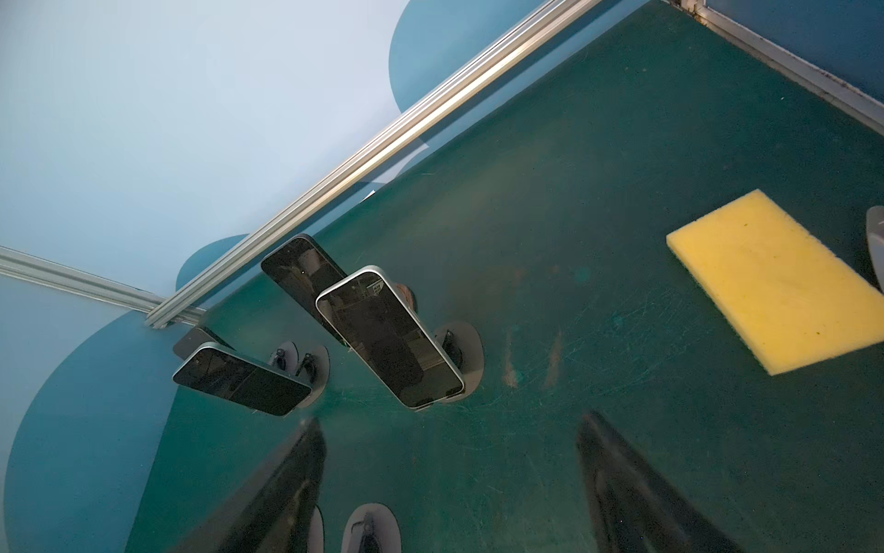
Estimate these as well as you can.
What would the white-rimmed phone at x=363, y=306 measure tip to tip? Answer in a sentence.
The maximum extent of the white-rimmed phone at x=363, y=306 is roughly 14.6 cm.
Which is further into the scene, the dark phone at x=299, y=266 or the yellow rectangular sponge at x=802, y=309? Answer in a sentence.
Between the yellow rectangular sponge at x=802, y=309 and the dark phone at x=299, y=266, the one that lies farther from the camera is the dark phone.
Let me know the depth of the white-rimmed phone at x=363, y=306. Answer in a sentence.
The white-rimmed phone at x=363, y=306 lies at roughly 26.1 cm from the camera.
